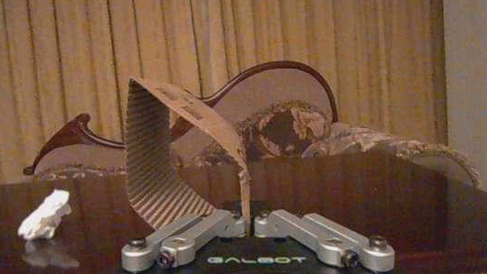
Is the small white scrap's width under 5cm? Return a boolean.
True
